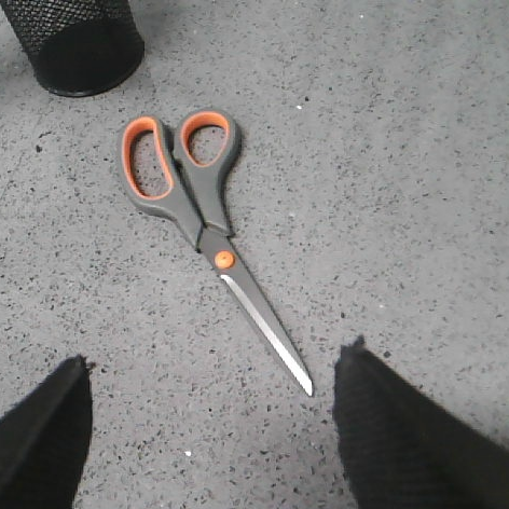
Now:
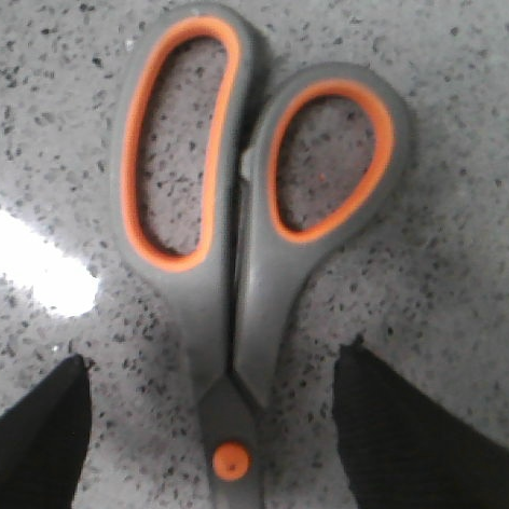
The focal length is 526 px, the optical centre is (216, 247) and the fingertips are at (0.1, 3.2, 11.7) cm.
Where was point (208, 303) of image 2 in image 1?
[181, 199]
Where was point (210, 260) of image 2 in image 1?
[176, 187]
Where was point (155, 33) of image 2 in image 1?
[122, 131]
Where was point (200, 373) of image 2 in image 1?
[191, 228]
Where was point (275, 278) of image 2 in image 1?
[204, 179]
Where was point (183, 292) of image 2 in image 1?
[169, 201]
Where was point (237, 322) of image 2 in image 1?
[197, 203]
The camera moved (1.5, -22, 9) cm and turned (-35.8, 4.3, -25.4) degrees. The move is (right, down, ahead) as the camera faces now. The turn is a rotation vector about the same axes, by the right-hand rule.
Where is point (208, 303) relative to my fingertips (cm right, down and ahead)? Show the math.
In image 1: (181, 199)
Lens distortion: small
Corrected for the turn = (181, 199) rotated by (35.8, -4.3, 25.4) degrees = (246, -225)
Disparity in y = -225 - 303 = -528 px
Pixels from centre = -225 - 247 = -472 px
Depth = (focal length * move down - pixels from centre * move ahead) / disparity = (526 * (-22) - (-472) * 9) / (-528) = (-11572 - (-4248)) / (-528) = -7324 / (-528) = 13.9 cm
Right of the camera = (x - centre x) * depth / focal length = (208 - 216) * 13.9 / 526 = -0.2 cm
Down from the camera = (y - centre y) * depth / focal length = (303 - 247) * 13.9 / 526 = 1.5 cm
From the fingertips = (right, down, depth) - fingertips = (-0.2, 1.5, 13.9) - (0.1, 3.2, 11.7) = (-0.3, -1.7, 2.2) cm
Between the fingers? no
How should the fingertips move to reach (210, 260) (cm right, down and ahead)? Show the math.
In image 1: (176, 187)
Lens distortion: small
Corrected for the turn = (176, 187) rotated by (35.8, -4.3, 25.4) degrees = (247, -249)
Disparity in y = -249 - 260 = -509 px
Pixels from centre = -249 - 247 = -496 px
Depth = (focal length * move down - pixels from centre * move ahead) / disparity = (526 * (-22) - (-496) * 9) / (-509) = (-11572 - (-4464)) / (-509) = -7108 / (-509) = 14.0 cm
Right of the camera = (x - centre x) * depth / focal length = (210 - 216) * 14.0 / 526 = -0.2 cm
Down from the camera = (y - centre y) * depth / focal length = (260 - 247) * 14.0 / 526 = 0.3 cm
From the fingertips = (right, down, depth) - fingertips = (-0.2, 0.3, 14.0) - (0.1, 3.2, 11.7) = (-0.3, -2.9, 2.3) cm
Between the fingers? no
